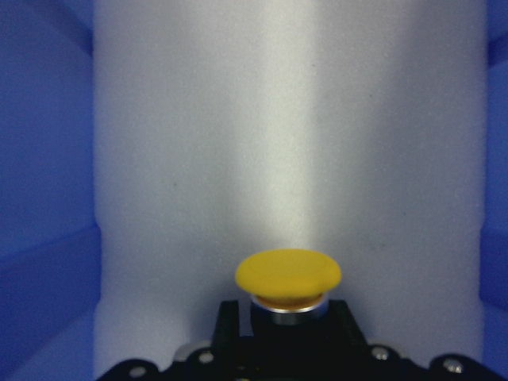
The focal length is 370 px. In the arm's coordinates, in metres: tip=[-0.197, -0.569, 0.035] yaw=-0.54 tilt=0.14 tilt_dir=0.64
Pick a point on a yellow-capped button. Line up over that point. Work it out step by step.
Yellow-capped button: pixel (288, 278)
Spot straight below the gripper: (283, 326)
Error right in the image ~ 0.001 m
Error up in the image ~ 0.024 m
Image right, in the arm's axes = (cos(yaw), sin(yaw)) = (cos(-0.54), sin(-0.54)) = (0.858, -0.514)
Image up, in the arm's axes = (-sin(yaw), cos(yaw)) = (0.514, 0.858)
Move = error right * image right + error up * image up = 0.001 * (0.858, -0.514) + 0.024 * (0.514, 0.858) = (0.013, 0.020) m
Target = tip + move = (-0.197, -0.569) + (0.013, 0.020) = (-0.184, -0.549) m
Distance to move = sqrt(0.013**2 + 0.020**2) = 0.024 m
Lined up before the move (within 0.02 m)? 0.024 >= 0.02, so no
